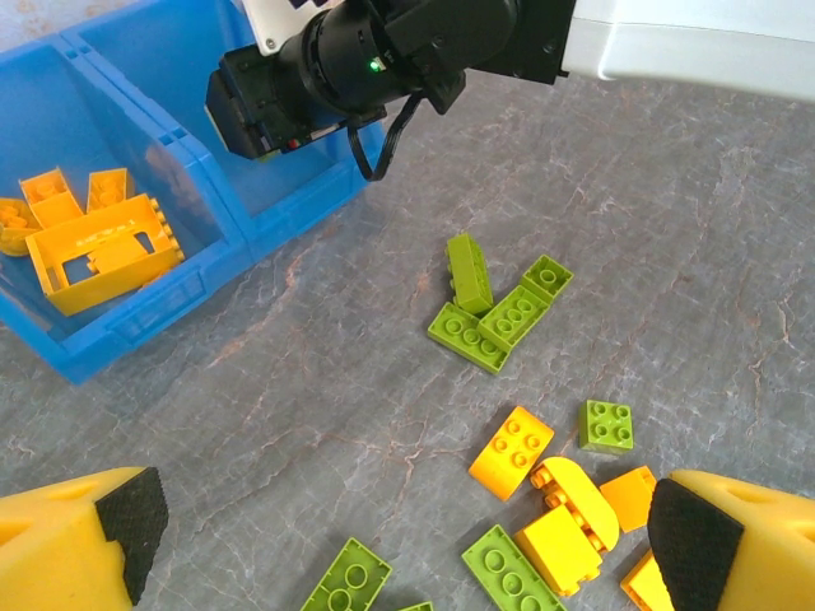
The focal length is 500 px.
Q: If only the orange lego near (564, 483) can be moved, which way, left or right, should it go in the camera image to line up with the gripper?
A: Left
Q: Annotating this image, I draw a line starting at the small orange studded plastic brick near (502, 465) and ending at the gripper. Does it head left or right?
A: Left
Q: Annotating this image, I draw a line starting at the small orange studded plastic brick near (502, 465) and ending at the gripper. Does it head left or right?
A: Left
